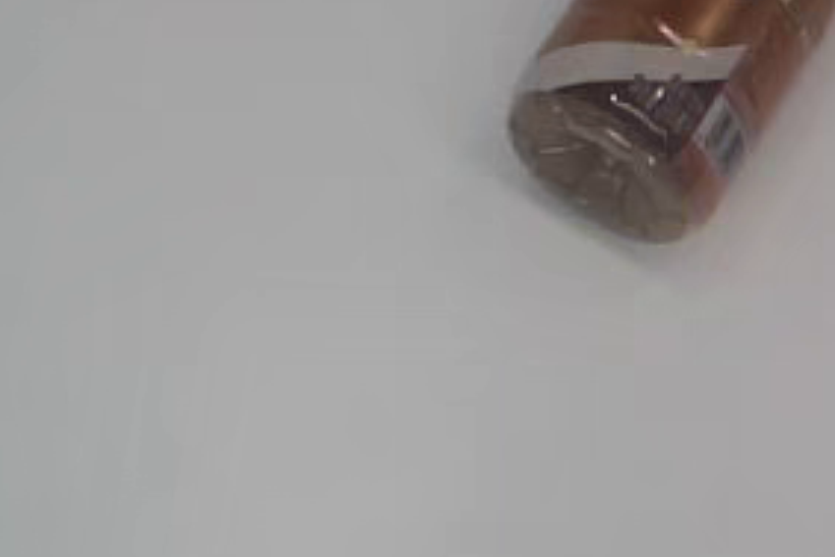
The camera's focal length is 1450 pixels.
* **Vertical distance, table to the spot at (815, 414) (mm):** 0
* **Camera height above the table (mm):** 368
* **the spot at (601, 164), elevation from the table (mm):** 40
